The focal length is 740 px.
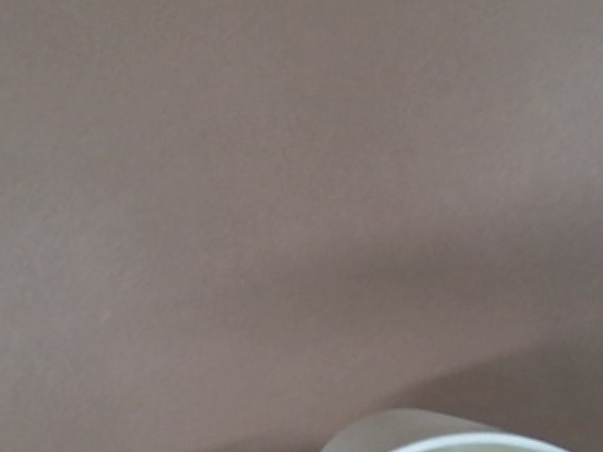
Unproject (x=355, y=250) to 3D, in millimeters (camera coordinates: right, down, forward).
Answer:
(20, 9, 270)

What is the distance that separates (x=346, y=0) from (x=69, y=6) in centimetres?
9.7

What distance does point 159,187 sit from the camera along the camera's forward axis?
0.27 metres

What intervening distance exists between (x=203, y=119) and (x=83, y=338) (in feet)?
0.29

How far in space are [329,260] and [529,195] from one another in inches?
3.09

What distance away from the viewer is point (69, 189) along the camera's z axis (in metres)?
0.27

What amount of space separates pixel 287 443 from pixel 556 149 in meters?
0.15

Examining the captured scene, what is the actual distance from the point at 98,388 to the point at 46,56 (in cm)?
11.7

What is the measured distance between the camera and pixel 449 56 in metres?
0.28

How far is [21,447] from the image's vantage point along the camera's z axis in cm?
25.8

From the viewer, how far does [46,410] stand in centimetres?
25.9

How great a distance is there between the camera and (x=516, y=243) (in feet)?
0.90

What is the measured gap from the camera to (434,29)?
0.912 ft

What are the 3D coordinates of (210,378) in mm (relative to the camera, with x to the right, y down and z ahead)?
(-33, 55, 263)

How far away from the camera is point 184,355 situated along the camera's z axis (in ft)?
0.86

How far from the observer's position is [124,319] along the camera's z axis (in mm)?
263

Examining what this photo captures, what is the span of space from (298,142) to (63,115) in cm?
8.2

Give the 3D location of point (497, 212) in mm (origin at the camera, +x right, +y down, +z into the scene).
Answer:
(72, -5, 274)
